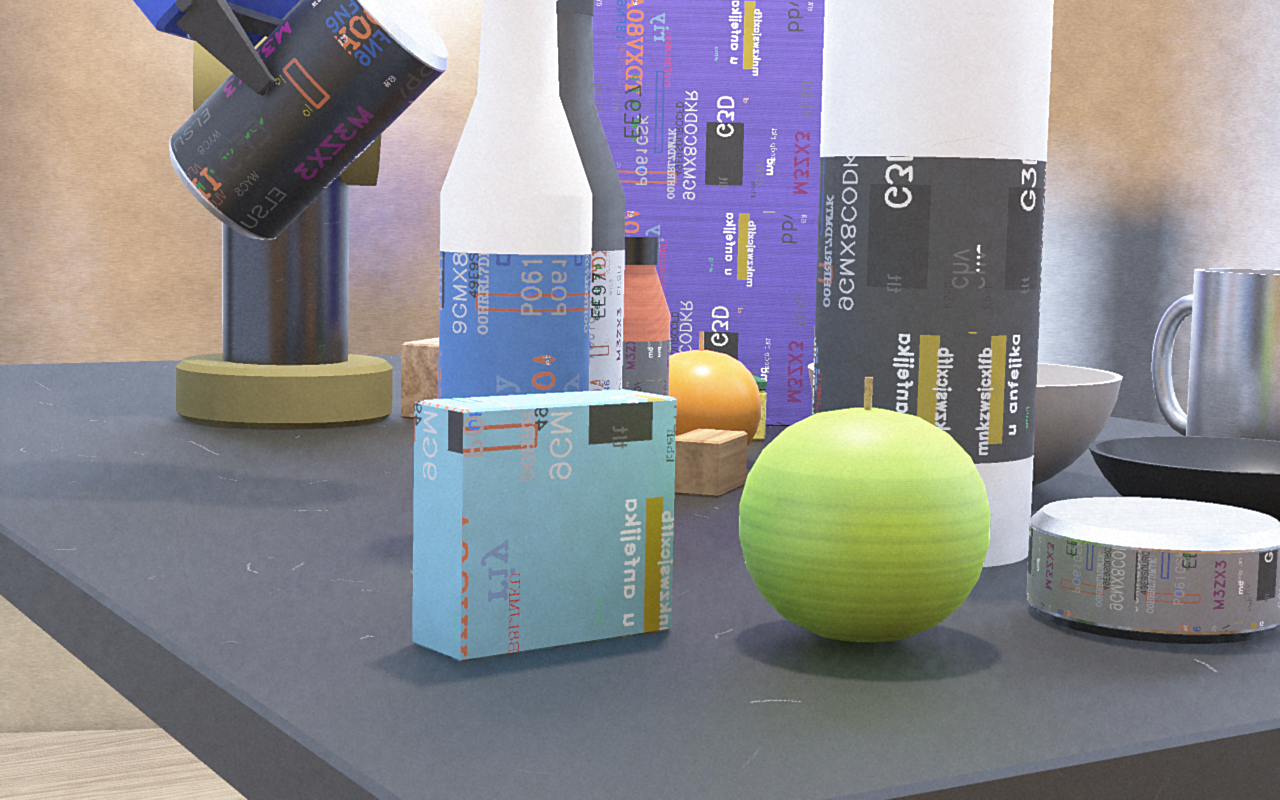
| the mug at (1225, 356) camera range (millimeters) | 908 |
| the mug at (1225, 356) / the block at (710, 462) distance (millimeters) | 254 |
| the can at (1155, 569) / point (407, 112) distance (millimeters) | 2776 |
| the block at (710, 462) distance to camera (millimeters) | 879 |
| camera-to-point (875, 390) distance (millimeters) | 720 |
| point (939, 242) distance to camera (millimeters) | 708 |
